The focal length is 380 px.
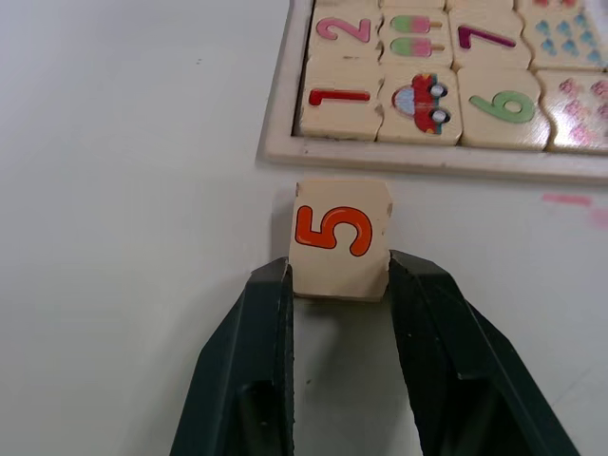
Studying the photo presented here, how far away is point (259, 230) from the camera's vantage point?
11.2cm

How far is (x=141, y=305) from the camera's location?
0.337ft

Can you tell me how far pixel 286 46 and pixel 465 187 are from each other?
0.089 meters

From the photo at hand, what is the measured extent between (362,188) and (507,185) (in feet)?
0.163

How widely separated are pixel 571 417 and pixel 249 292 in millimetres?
80

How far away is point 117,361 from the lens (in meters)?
0.096

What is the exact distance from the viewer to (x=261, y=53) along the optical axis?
0.488 feet

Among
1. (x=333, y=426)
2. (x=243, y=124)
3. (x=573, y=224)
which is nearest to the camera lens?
(x=333, y=426)

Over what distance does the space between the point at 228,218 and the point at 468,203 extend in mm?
73

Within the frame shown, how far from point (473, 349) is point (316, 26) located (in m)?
0.136

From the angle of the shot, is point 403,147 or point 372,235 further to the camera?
point 403,147

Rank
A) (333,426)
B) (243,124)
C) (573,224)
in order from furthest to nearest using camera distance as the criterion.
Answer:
(243,124) → (573,224) → (333,426)

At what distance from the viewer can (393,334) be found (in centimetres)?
9.8

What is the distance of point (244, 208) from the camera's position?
0.116 m

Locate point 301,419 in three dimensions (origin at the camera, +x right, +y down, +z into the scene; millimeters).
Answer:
(0, 45, 88)

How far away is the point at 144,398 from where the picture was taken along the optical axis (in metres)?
0.091

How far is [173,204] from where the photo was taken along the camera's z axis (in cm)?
11.8

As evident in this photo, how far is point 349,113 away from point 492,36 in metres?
0.071

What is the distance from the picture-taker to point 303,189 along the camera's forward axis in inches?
4.09

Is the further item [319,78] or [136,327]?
[319,78]

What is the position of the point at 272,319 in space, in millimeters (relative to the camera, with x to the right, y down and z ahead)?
(-6, 17, 70)

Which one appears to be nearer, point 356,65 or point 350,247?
point 350,247

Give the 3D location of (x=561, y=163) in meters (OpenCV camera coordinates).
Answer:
(0.082, -0.020, 0.117)
